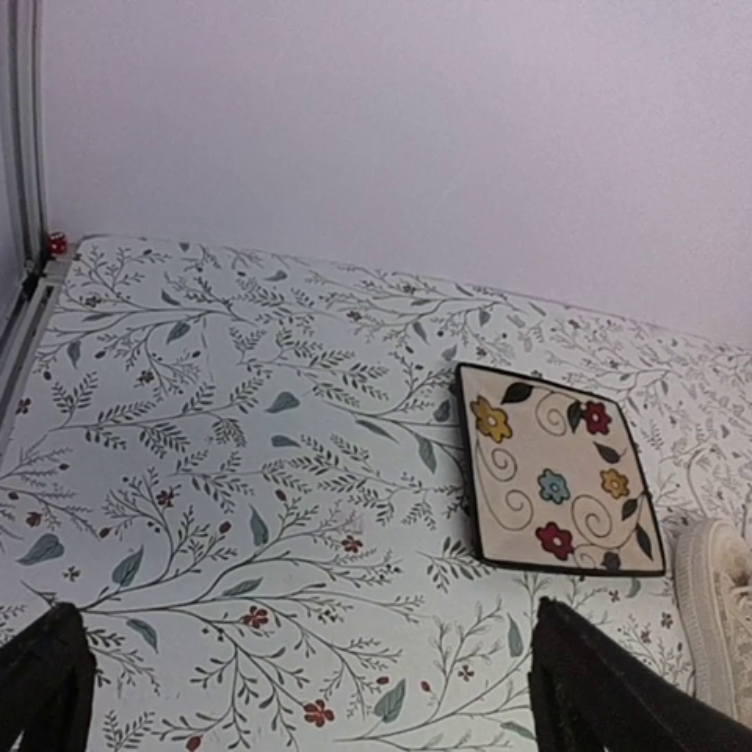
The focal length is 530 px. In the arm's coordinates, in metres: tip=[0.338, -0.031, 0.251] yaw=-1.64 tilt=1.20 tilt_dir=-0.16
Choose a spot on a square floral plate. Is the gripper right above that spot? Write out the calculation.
Square floral plate: pixel (561, 497)
Going straight down, the gripper lands at: (214, 724)
Gap right in the image ~ 0.286 m
Gap up in the image ~ 0.185 m
Image right, in the arm's axes = (cos(yaw), sin(yaw)) = (cos(-1.64), sin(-1.64)) = (-0.069, -0.998)
Image up, in the arm's axes = (-sin(yaw), cos(yaw)) = (0.998, -0.069)
Move = gap right * image right + gap up * image up = 0.286 * (-0.069, -0.998) + 0.185 * (0.998, -0.069) = (0.165, -0.298) m
Target = tip + move = (0.338, -0.031) + (0.165, -0.298) = (0.503, -0.329) m
Length of the move = sqrt(0.165**2 + (-0.298)**2) = 0.341 m
Lined up (within 0.02 m)? 0.341 >= 0.02, so no
